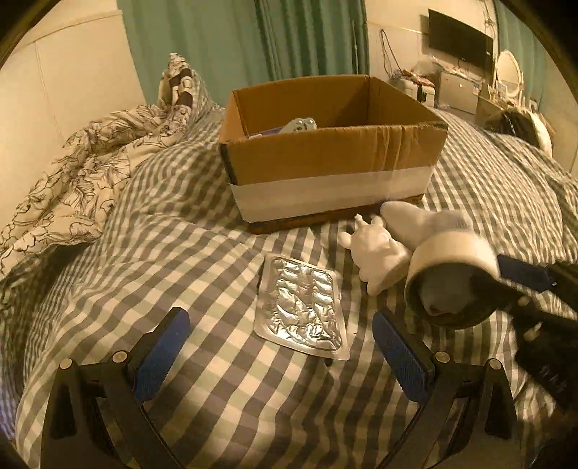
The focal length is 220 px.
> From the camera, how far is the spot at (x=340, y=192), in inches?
7.7 in
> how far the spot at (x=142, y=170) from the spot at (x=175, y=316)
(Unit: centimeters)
30.3 cm
